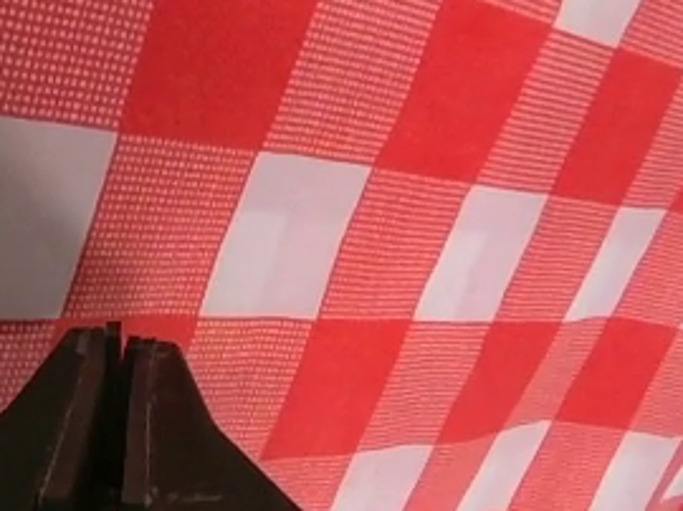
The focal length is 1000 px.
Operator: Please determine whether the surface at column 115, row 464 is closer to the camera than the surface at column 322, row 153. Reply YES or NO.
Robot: YES
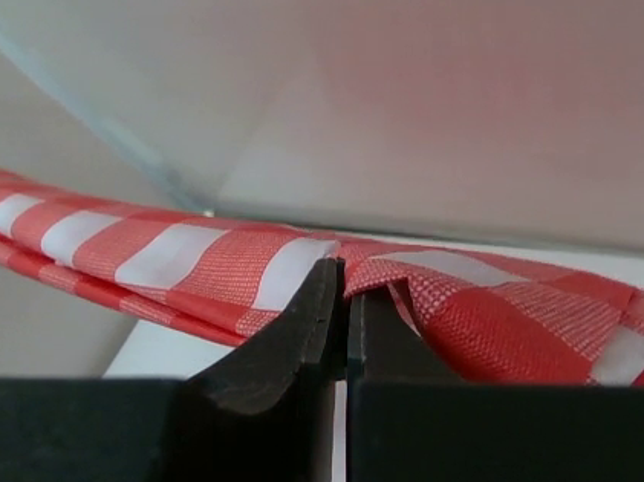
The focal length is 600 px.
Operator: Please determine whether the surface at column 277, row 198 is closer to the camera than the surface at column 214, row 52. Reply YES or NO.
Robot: NO
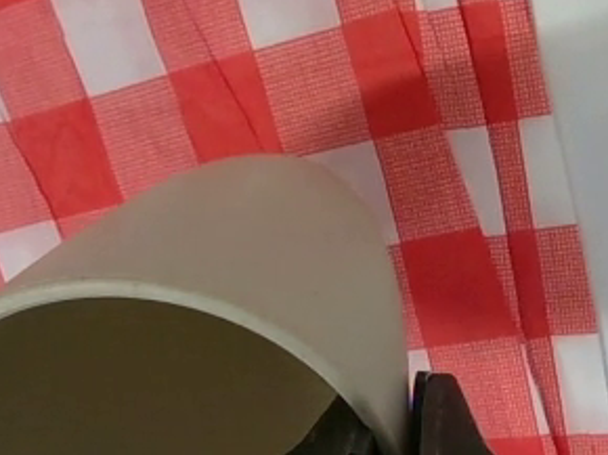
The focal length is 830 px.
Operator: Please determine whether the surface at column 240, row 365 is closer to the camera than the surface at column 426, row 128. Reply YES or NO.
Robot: YES
